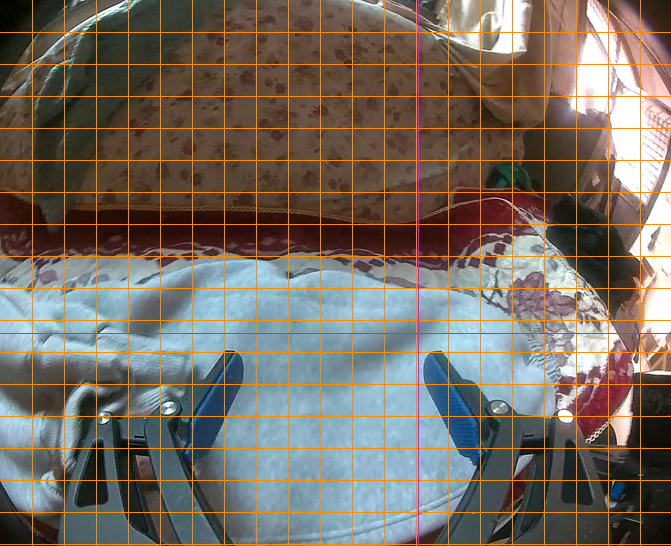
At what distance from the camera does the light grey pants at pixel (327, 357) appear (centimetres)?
17.6 cm
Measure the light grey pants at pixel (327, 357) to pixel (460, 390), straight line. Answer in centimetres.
10.8 cm
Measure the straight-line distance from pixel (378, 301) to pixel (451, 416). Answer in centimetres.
13.4 cm
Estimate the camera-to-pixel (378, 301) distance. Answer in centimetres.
21.0 cm
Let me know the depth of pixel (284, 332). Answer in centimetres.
17.7 cm
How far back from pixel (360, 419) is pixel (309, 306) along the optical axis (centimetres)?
3.6 cm
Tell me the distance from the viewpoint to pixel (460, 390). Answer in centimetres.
8.1 cm
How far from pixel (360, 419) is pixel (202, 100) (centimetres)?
50.2 cm
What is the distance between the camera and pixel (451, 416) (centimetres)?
8.1 cm
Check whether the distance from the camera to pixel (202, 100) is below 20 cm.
no
